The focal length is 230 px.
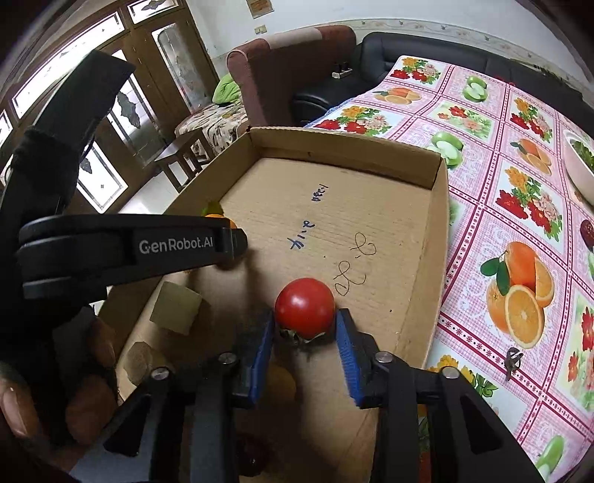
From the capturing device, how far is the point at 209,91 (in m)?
2.309

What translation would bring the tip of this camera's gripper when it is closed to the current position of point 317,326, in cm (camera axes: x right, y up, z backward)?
(0.6, 0.2, 2.1)

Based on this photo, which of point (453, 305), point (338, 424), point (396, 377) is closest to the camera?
point (396, 377)

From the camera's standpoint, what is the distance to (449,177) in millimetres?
185

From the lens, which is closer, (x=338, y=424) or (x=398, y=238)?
(x=338, y=424)

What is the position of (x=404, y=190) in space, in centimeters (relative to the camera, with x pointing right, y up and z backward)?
(8.8, 5.7, -18.0)

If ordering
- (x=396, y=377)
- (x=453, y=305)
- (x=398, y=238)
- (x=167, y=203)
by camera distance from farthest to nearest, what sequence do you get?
(x=167, y=203) > (x=398, y=238) > (x=453, y=305) > (x=396, y=377)

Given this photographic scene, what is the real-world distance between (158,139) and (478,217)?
3.114 m

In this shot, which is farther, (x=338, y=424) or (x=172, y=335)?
(x=172, y=335)

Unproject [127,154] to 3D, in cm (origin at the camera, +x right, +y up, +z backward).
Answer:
(-207.1, 119.0, -190.0)

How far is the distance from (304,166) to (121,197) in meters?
2.986

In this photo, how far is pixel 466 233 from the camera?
0.149m

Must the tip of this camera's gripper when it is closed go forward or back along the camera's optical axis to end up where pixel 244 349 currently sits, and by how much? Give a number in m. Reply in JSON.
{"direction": "back", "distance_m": 0.046}

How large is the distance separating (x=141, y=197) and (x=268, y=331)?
9.320 feet

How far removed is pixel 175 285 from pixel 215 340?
0.147ft

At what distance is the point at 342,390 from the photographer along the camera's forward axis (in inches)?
4.27

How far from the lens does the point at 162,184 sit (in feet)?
6.931

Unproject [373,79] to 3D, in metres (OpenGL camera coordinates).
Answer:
(0.437, 1.097, -1.064)

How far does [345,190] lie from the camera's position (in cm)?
19.0

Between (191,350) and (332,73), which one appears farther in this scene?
(332,73)

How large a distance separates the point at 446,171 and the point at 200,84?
3.298 meters

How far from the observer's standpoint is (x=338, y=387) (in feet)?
0.361

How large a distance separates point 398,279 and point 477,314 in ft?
0.209

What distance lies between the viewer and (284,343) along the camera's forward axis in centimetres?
12.9

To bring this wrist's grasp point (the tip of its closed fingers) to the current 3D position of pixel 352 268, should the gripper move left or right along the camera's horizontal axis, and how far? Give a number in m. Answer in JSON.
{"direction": "right", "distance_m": 0.031}

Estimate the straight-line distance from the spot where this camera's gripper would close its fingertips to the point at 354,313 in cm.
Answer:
3.0

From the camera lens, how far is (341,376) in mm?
113
